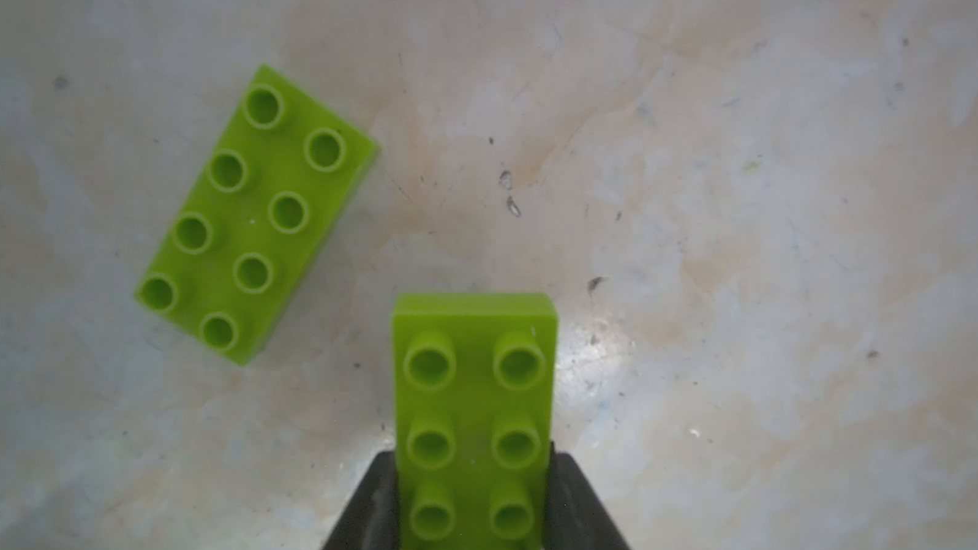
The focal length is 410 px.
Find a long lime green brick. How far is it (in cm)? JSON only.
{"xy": [289, 159], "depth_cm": 9.4}
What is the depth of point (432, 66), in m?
0.10
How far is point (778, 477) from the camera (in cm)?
12.0
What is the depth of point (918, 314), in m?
0.12
